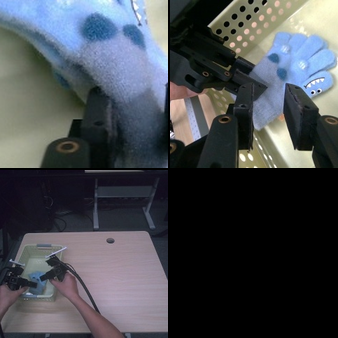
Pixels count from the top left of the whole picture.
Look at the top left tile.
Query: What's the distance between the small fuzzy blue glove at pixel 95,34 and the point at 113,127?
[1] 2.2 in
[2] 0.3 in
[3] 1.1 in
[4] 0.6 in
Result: [3] 1.1 in
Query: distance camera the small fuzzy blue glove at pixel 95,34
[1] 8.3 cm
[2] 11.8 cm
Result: [1] 8.3 cm
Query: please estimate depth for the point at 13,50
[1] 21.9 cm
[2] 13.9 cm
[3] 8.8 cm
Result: [2] 13.9 cm
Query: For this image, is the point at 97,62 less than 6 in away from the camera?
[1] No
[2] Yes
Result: [2] Yes
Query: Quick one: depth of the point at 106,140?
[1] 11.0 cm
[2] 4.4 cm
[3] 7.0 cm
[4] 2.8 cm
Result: [3] 7.0 cm
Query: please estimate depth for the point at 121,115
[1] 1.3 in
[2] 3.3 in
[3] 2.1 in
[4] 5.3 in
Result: [2] 3.3 in
